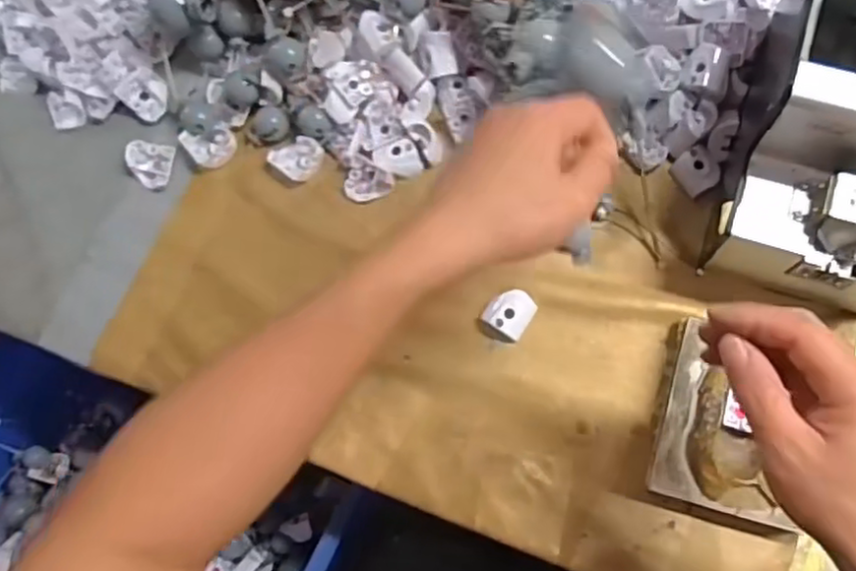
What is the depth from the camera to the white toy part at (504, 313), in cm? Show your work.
Edges: (523, 291), (492, 339)
Physical size parallel to the image plane: about 3.9 cm
Size in the image = sqrt((523 - 492)^2 + (339 - 291)^2) = 57 px
Focal length: about 680 px
Distance = focal length * physical size / size in the image = 680 * 3.9 / 57 = 46.5 cm
